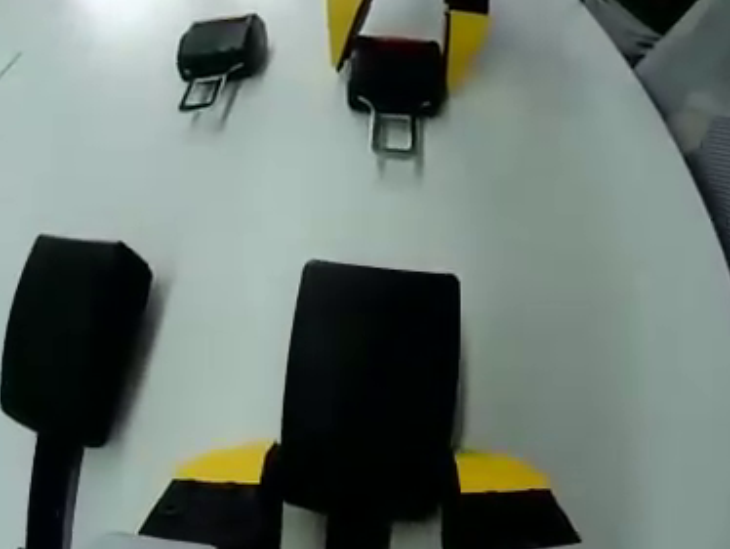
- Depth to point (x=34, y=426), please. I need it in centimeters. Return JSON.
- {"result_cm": 10.5}
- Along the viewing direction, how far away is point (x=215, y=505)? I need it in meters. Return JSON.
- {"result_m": 0.080}
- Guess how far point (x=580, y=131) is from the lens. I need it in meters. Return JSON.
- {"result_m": 0.207}
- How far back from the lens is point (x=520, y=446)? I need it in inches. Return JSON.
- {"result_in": 5.2}
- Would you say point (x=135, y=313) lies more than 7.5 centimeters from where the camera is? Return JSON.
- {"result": true}
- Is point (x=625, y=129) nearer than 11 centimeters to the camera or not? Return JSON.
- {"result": false}
